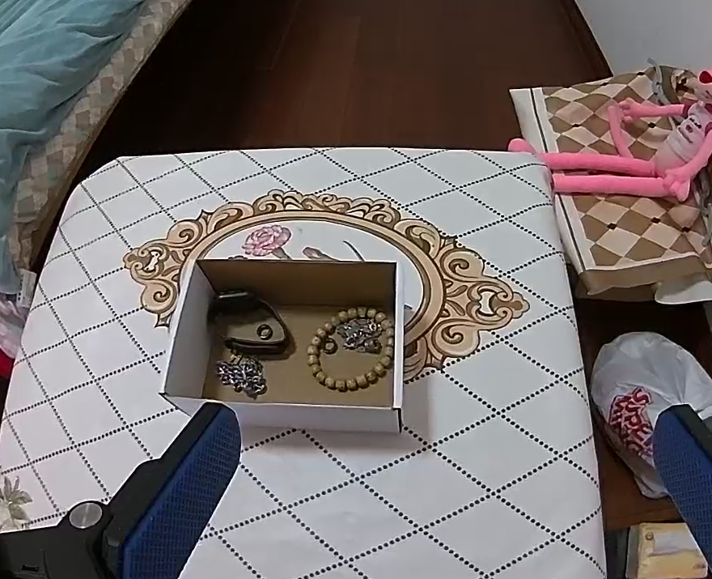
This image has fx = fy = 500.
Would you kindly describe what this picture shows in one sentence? An open box holding a beaded bracelet, silvery chains and a dark band sits on a table with a patterned white cover, with a robot gripper's jaws in the foreground and a pink plush toy to the right.
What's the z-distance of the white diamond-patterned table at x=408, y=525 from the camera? About 356 millimeters.
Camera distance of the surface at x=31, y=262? About 631 millimeters.
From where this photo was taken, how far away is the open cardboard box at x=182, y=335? About 388 millimeters.
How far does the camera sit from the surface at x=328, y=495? About 375 millimeters.
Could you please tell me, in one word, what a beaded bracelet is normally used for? Adornment
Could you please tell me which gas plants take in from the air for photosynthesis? Carbon dioxide
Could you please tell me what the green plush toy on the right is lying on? The plush toy is actually pink, and it is lying on a brown and cream diamond-patterned surface.
